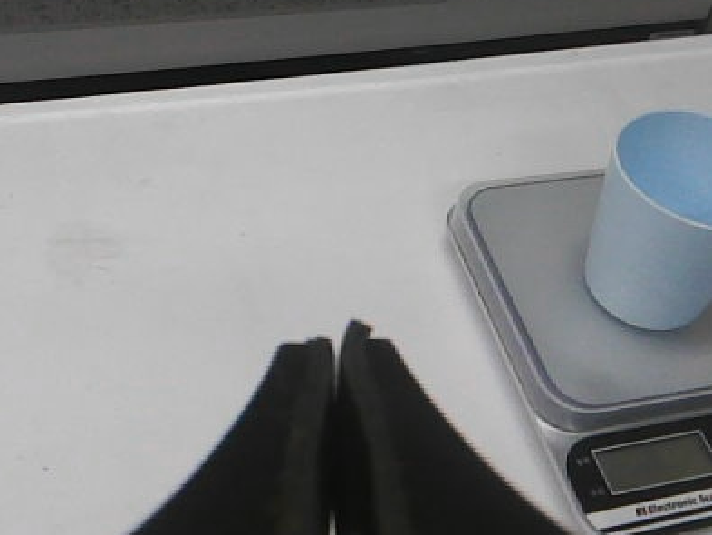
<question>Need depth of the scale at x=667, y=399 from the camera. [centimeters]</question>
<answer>Approximately 40.6 centimeters.</answer>
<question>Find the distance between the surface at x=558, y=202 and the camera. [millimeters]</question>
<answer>Depth: 479 millimeters.</answer>
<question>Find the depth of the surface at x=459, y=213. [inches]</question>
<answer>18.6 inches from the camera.</answer>
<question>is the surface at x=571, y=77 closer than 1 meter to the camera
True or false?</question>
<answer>true</answer>
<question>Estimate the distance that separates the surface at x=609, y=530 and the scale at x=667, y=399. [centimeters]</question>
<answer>approx 6.5 centimeters</answer>
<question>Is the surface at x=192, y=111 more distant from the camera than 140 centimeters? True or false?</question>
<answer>false</answer>
